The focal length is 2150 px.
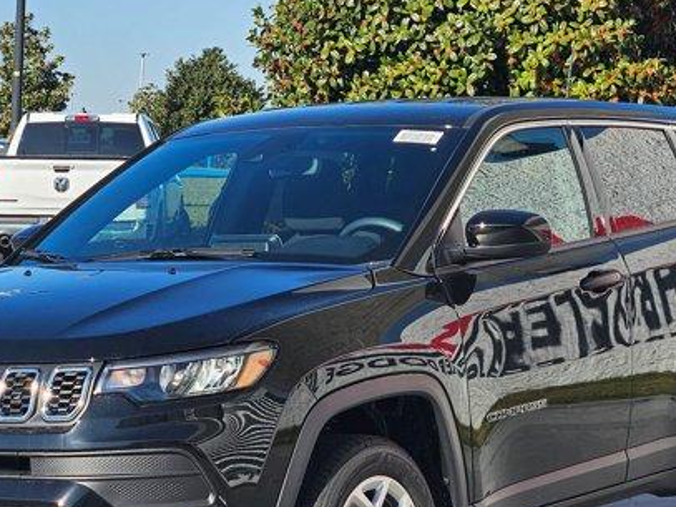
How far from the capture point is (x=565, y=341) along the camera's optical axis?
688 centimetres

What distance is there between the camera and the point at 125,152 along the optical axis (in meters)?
24.1

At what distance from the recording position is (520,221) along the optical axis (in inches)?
256

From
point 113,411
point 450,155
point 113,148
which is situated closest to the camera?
point 113,411

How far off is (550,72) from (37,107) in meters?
51.6

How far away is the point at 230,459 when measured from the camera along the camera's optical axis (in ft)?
18.3

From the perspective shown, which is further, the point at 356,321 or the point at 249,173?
the point at 249,173

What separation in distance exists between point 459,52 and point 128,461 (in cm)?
1189

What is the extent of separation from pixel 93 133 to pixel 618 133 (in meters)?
16.8

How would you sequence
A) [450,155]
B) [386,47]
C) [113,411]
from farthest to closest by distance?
[386,47]
[450,155]
[113,411]

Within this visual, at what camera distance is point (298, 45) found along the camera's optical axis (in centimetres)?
1739

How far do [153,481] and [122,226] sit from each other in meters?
1.78

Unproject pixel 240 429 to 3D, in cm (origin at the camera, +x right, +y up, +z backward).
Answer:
(-26, -46, -559)

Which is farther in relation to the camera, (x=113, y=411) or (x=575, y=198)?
(x=575, y=198)

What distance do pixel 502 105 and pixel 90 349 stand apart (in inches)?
85.8

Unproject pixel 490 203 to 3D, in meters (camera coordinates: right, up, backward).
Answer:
(0.49, 0.16, -6.89)

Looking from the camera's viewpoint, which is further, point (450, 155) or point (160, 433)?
point (450, 155)

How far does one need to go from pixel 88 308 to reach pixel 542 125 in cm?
207

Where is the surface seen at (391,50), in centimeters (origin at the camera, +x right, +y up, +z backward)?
(42, 162, -1716)

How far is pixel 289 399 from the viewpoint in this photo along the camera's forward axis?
5.71m

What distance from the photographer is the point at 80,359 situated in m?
5.55

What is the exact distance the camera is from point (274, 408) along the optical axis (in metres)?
5.67

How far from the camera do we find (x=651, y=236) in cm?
757
